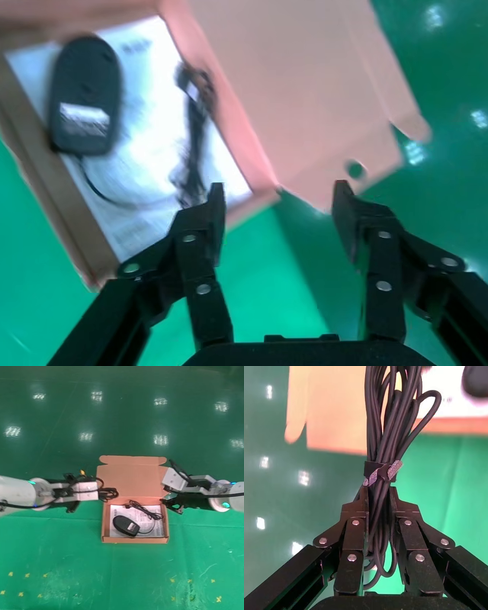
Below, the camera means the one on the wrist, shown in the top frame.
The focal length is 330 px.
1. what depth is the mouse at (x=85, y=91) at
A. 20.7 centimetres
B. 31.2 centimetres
B.
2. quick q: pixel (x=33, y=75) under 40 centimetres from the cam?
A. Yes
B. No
A.
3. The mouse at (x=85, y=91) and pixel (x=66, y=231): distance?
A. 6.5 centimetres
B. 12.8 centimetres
B.
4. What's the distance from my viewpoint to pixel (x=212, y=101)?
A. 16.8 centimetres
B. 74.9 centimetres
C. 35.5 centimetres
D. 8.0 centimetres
C.
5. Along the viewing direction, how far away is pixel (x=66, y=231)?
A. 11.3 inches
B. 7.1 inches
A.
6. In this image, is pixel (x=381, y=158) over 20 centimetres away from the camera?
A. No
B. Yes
B.
